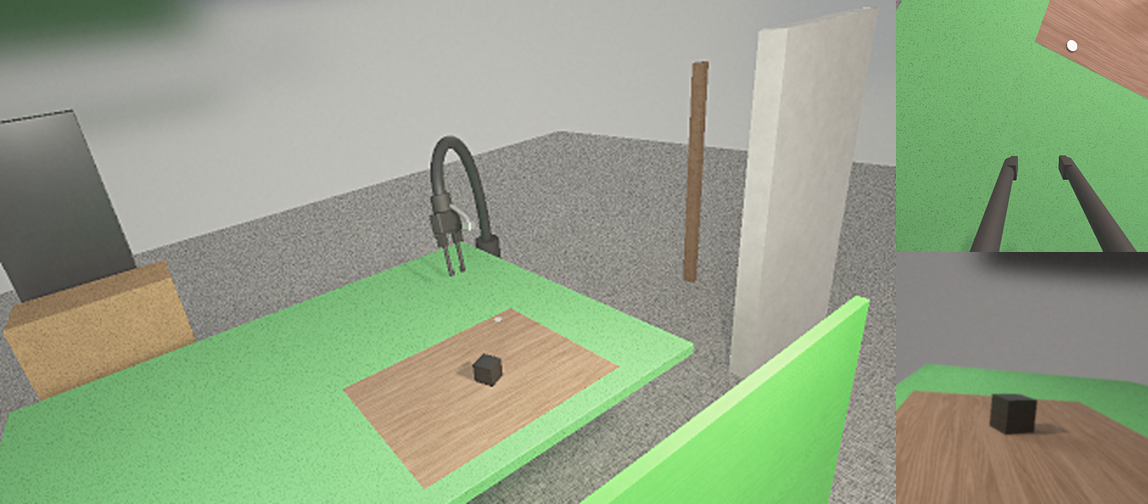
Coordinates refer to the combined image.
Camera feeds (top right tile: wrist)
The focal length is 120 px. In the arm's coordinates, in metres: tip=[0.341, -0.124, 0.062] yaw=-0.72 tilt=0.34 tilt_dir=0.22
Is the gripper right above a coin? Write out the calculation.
Coin: at (1072, 46)
Where the gripper would land: (1026, 152)
Gap right in the image ≈ 0.085 m
Gap up in the image ≈ 0.188 m
Image right, in the arm's axes = (cos(yaw), sin(yaw)) = (cos(-0.72), sin(-0.72)) = (0.752, -0.659)
Image up, in the arm's axes = (-sin(yaw), cos(yaw)) = (0.659, 0.752)
Move = gap right × image right + gap up × image up = 0.085 × (0.752, -0.659) + 0.188 × (0.659, 0.752) = (0.188, 0.085) m
Target = tip + move = (0.341, -0.124) + (0.188, 0.085) = (0.529, -0.039) m
Length of the move = √(0.188² + 0.085²) = 0.206 m
Lined up (within 0.02 m)? 0.206 ≥ 0.02, so no
